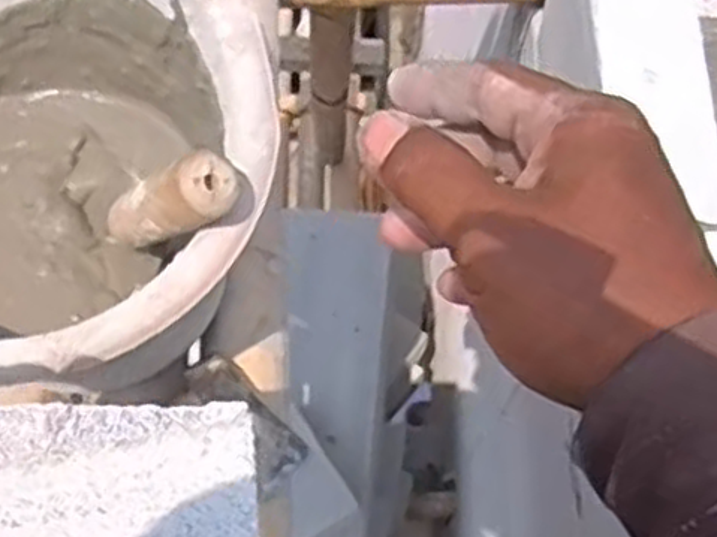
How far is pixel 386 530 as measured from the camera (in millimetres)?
1480

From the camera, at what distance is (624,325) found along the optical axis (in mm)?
239

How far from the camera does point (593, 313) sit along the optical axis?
24.2 centimetres

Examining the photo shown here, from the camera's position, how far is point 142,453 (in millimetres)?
197

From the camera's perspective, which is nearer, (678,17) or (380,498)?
(678,17)

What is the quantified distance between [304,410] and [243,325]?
814mm

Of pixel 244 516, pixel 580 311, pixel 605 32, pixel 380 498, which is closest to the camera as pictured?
pixel 244 516

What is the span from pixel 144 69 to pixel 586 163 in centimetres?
42.7

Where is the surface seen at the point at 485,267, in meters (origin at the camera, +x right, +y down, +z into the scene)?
(0.034, 0.000, 0.259)

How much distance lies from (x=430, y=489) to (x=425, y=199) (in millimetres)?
1647

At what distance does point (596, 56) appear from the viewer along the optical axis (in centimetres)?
69.3

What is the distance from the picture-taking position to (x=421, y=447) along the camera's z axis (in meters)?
1.883

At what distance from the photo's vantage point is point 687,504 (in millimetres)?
220

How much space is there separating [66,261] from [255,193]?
17.9 cm

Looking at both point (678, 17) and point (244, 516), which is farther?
point (678, 17)

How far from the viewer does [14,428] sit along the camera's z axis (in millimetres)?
192

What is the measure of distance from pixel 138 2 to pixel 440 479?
1.407 m

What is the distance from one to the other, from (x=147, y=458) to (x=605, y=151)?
0.146 metres

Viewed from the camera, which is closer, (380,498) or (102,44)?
(102,44)

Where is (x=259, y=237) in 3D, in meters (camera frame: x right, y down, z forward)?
(-0.069, -0.021, 0.697)

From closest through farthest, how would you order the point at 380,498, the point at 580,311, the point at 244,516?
the point at 244,516
the point at 580,311
the point at 380,498

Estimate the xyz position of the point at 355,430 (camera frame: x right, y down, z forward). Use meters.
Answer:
(-0.004, 0.239, 1.427)

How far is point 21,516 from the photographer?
0.186m
